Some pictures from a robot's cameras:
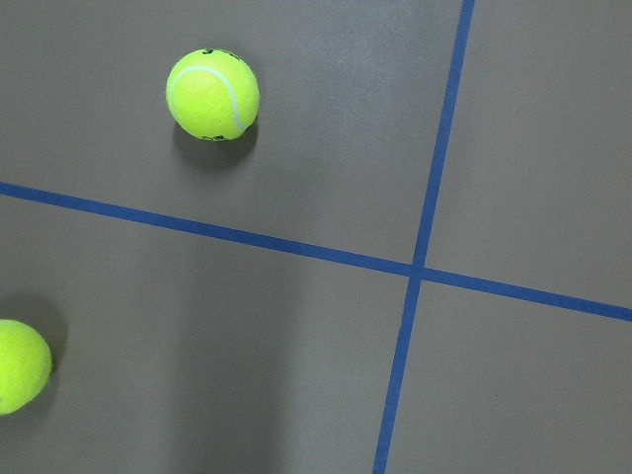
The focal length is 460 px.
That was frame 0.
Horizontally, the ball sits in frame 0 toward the left.
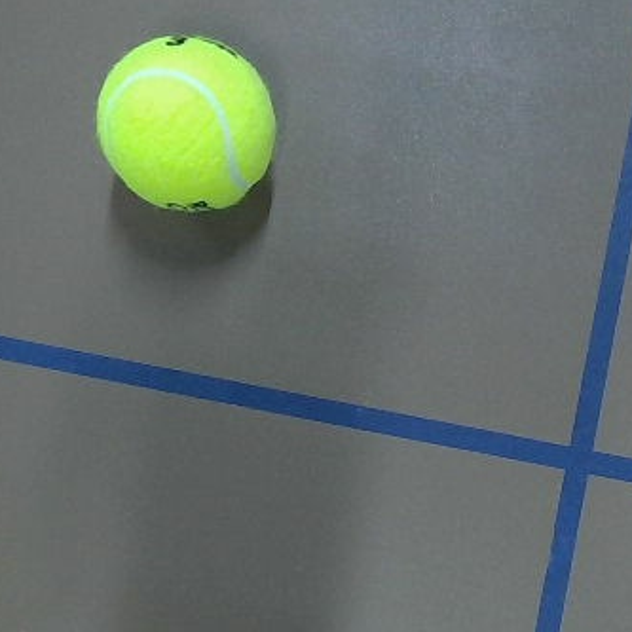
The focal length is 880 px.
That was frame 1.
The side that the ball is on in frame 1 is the left.
